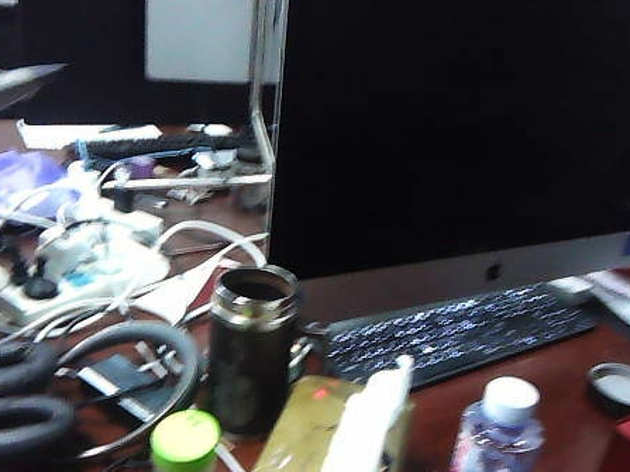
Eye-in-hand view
Which one is more in the foreground, the spot at (271,252) or the spot at (157,257)?
=> The spot at (271,252).
Please estimate how far the spot at (137,252) lies from the spot at (271,252).
=> 318mm.
Please compare the spot at (515,181) and the spot at (605,348) and say which is nearer to the camera.
=> The spot at (515,181).
Which is more close to camera, the spot at (254,331) or the spot at (137,252)?
=> The spot at (254,331).
How far away does the spot at (609,255) sit from the point where this was shot?
=> 928mm.
What's the length of the vector from the spot at (515,181) to the spot at (609,255)?
=> 267mm.
Distance between the spot at (254,331) and the spot at (157,257) please
=> 367mm.
